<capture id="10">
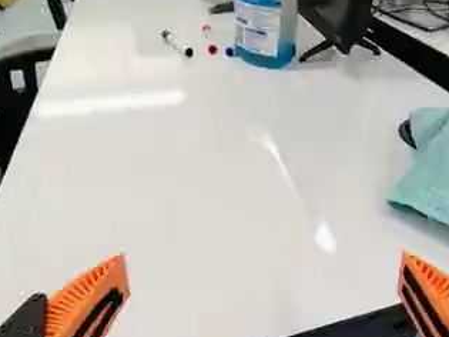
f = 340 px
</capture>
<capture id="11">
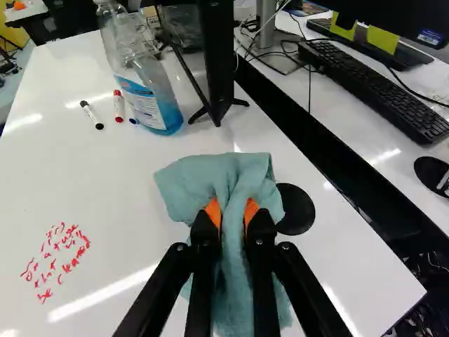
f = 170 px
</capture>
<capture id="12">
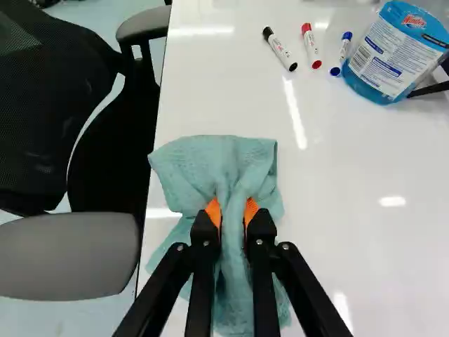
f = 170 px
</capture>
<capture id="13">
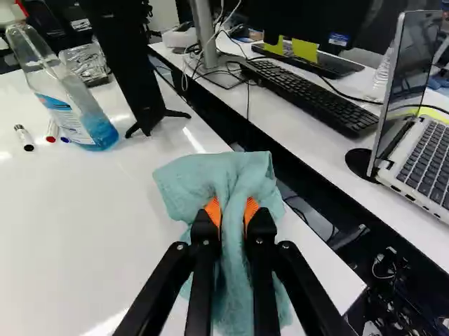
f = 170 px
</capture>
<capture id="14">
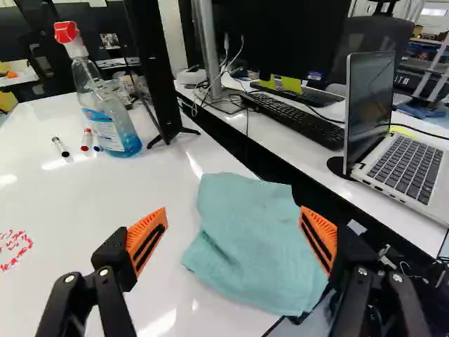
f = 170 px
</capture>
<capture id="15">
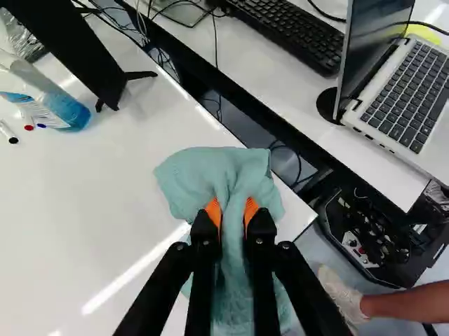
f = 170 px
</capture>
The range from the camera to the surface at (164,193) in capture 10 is 355 millimetres.
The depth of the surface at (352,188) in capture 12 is 222 millimetres.
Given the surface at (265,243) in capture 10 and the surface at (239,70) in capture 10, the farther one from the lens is the surface at (239,70) in capture 10.
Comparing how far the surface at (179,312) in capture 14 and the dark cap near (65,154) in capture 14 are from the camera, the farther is the dark cap near (65,154) in capture 14.
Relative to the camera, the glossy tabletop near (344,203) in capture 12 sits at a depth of 215 millimetres.
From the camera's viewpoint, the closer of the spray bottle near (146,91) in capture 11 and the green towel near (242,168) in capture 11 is the green towel.
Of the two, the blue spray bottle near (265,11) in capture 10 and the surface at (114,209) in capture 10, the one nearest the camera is the surface at (114,209) in capture 10.
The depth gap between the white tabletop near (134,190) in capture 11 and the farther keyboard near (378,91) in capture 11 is 88 millimetres.
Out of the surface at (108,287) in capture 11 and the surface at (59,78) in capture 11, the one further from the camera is the surface at (59,78) in capture 11.
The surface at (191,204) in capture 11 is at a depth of 168 millimetres.
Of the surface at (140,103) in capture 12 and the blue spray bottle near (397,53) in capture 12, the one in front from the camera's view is the blue spray bottle near (397,53) in capture 12.
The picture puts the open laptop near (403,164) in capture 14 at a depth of 366 millimetres.
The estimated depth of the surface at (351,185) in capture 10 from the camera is 347 millimetres.
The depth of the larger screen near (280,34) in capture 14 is 462 millimetres.
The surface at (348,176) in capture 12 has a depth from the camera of 229 millimetres.
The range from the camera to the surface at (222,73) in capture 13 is 562 millimetres.
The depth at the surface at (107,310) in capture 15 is 240 millimetres.
